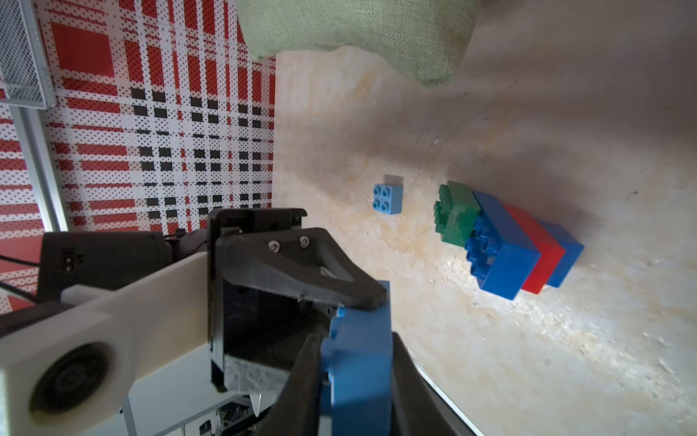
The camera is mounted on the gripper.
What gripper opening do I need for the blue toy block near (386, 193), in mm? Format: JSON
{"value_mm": 35}

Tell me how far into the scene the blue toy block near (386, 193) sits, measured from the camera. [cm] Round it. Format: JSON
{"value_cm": 29}

